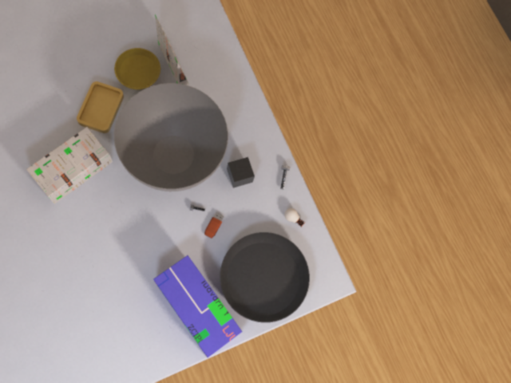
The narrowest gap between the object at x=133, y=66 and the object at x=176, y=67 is 13 mm.
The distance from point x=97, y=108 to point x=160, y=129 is 110 mm.
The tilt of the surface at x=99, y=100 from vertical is 90°.
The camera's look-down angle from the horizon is 73°.
